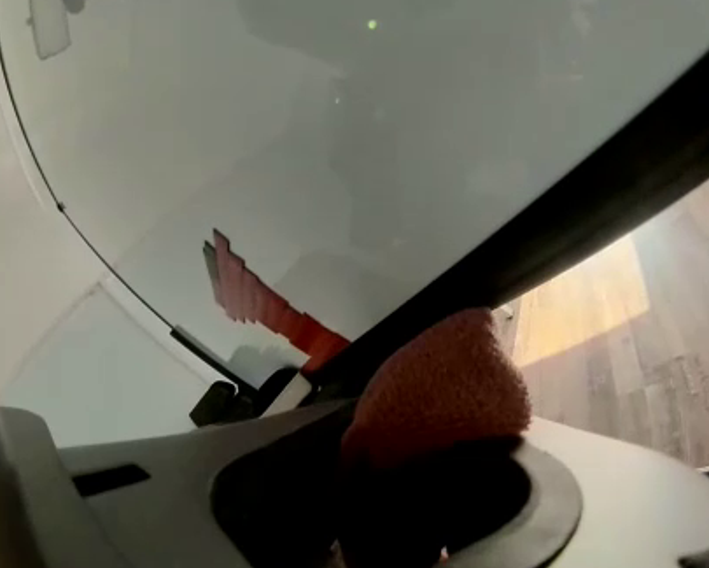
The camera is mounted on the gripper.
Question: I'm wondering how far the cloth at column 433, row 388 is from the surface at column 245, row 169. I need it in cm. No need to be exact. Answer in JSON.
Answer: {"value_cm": 9}

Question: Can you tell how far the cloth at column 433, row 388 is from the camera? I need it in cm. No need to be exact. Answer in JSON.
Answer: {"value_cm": 7}

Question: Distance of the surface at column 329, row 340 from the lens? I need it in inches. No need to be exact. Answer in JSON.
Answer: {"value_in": 6}

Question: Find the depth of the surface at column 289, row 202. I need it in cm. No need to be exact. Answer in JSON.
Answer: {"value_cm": 10}

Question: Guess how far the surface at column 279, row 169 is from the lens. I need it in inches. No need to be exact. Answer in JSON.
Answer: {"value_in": 3}

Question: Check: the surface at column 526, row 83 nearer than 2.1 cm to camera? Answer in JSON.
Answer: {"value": false}

